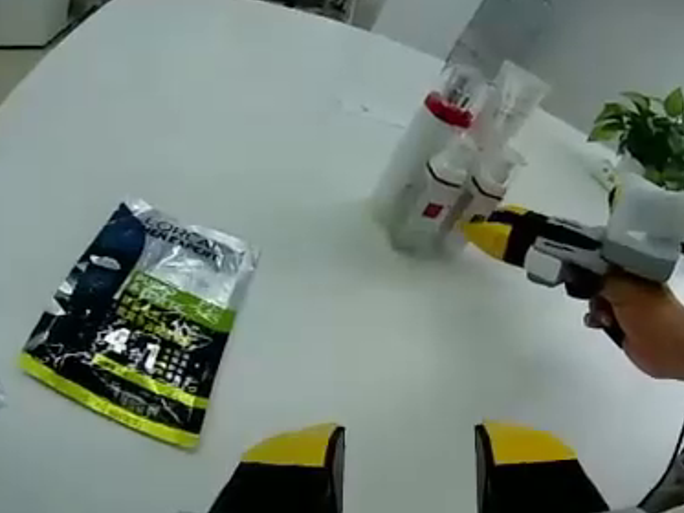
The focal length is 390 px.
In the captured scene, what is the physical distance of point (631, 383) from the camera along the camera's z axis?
34.1 cm

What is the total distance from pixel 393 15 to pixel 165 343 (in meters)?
2.725

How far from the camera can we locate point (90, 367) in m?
0.179

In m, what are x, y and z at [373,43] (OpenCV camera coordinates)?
(0.063, -0.550, 0.892)

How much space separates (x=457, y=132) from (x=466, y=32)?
3548 mm

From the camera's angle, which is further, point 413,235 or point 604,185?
point 604,185

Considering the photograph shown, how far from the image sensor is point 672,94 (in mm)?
724

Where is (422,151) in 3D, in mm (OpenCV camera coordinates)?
(66, -88, 310)

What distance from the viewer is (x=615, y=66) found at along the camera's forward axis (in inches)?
76.33

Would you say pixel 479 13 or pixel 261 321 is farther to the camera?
pixel 479 13

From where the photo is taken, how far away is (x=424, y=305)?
315 mm

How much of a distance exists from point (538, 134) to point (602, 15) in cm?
218.9

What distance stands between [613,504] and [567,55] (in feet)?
9.940

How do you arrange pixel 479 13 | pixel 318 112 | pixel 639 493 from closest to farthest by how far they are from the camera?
1. pixel 639 493
2. pixel 318 112
3. pixel 479 13

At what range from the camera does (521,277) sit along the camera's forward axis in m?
0.399

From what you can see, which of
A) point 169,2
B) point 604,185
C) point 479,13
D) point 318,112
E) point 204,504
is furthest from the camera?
point 479,13

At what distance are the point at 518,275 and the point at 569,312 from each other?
0.080 meters

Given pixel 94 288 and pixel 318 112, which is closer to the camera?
pixel 94 288

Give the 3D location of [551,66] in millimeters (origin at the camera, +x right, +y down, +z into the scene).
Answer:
(1545, -1469, 2390)

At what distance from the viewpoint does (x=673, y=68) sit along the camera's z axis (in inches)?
61.60

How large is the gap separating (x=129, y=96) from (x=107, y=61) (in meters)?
0.109

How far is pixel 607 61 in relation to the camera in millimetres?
1980

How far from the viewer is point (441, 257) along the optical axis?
368mm
